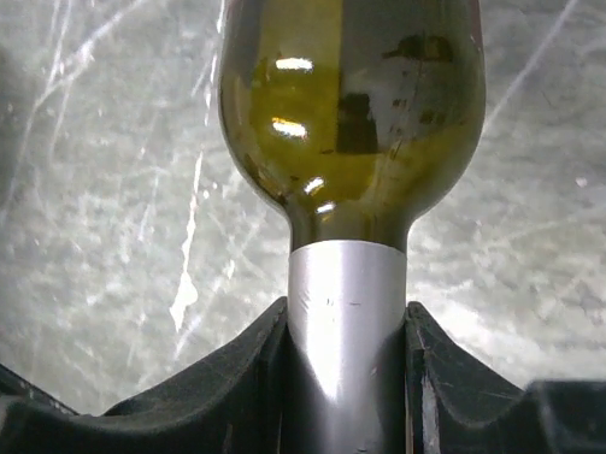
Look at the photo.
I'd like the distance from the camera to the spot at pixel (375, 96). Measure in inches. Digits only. 5
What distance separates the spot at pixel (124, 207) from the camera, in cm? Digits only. 37
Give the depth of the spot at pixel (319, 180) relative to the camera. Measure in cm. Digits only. 12
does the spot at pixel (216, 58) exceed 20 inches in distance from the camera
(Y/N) N.
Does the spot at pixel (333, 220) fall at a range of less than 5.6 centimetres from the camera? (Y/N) N.
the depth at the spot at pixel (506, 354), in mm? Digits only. 232
